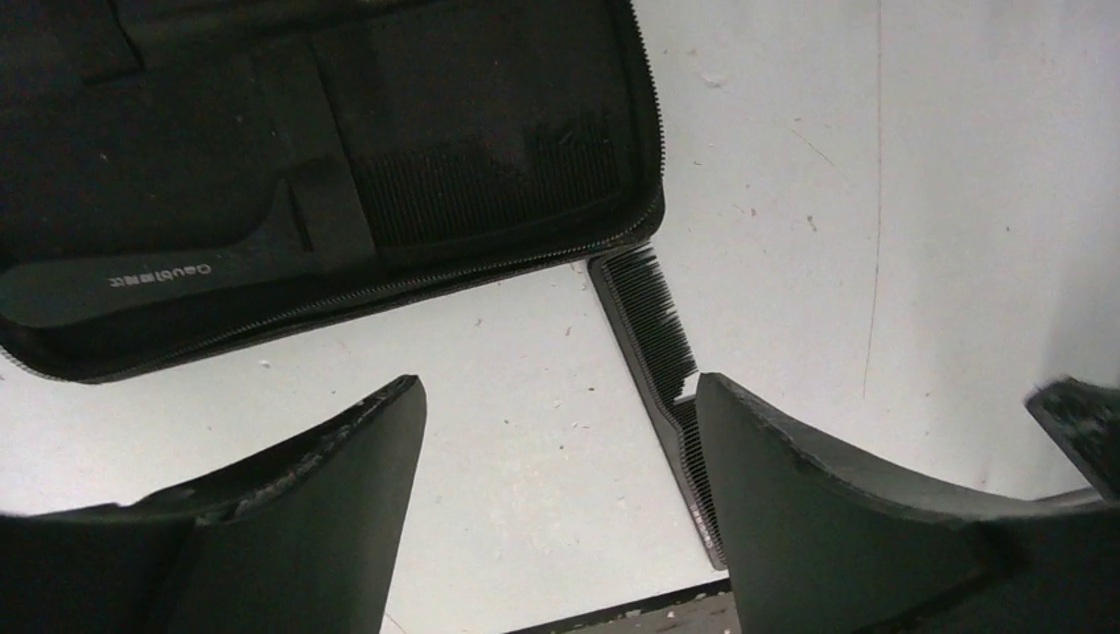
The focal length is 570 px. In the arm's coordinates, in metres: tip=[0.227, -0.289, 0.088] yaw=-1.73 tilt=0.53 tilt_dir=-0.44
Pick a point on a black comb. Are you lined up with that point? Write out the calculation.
Black comb: pixel (628, 278)
Going straight down, the gripper lands at: (527, 295)
Offset right in the picture ≈ 0.040 m
Offset up in the picture ≈ 0.005 m
Picture right, in the arm's axes = (cos(yaw), sin(yaw)) = (cos(-1.73), sin(-1.73)) = (-0.159, -0.987)
Picture up, in the arm's axes = (-sin(yaw), cos(yaw)) = (0.987, -0.159)
Move = offset right · picture right + offset up · picture up = 0.040 · (-0.159, -0.987) + 0.005 · (0.987, -0.159) = (-0.001, -0.040) m
Goal = tip + move = (0.227, -0.289) + (-0.001, -0.040) = (0.226, -0.329) m
Distance to move = √((-0.001)² + (-0.040)²) = 0.040 m
Lined up (within 0.02 m)? 0.040 ≥ 0.02, so no
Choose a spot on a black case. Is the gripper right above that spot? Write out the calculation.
Black case: pixel (293, 164)
Going straight down, the gripper lands at: (527, 295)
Offset right in the picture ≈ -0.075 m
Offset up in the picture ≈ 0.053 m
Picture right, in the arm's axes = (cos(yaw), sin(yaw)) = (cos(-1.73), sin(-1.73)) = (-0.159, -0.987)
Picture up, in the arm's axes = (-sin(yaw), cos(yaw)) = (0.987, -0.159)
Move = offset right · picture right + offset up · picture up = -0.075 · (-0.159, -0.987) + 0.053 · (0.987, -0.159) = (0.064, 0.066) m
Goal = tip + move = (0.227, -0.289) + (0.064, 0.066) = (0.291, -0.223) m
Distance to move = √(0.064² + 0.066²) = 0.092 m
Lined up (within 0.02 m)? 0.092 ≥ 0.02, so no
